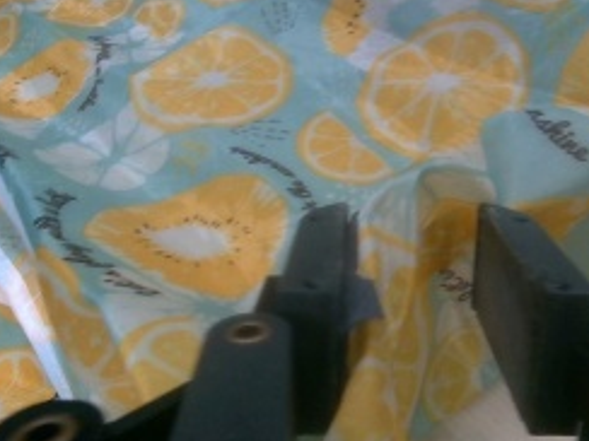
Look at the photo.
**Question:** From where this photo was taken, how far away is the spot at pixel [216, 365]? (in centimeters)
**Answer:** 6.5 cm

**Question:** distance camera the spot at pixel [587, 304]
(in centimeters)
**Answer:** 6.7 cm

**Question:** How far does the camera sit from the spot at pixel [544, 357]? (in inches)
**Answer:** 2.7 in

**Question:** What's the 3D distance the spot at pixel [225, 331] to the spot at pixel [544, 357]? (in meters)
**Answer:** 0.044 m

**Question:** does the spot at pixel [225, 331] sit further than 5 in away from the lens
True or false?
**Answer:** False

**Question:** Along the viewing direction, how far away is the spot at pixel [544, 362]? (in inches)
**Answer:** 2.7 in

